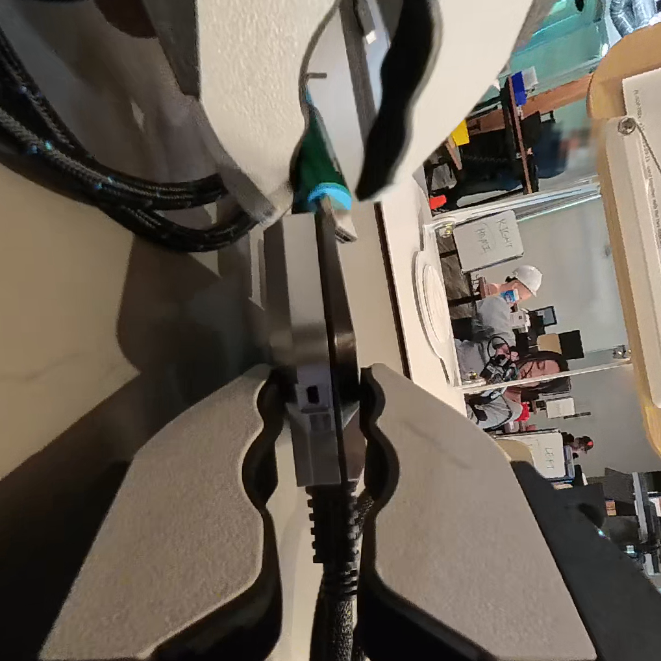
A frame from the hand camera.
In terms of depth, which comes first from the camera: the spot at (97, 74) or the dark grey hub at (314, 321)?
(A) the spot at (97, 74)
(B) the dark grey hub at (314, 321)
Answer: B
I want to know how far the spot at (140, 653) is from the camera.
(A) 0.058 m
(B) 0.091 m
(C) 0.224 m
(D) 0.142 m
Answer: A
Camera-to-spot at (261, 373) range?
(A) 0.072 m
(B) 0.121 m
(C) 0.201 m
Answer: B
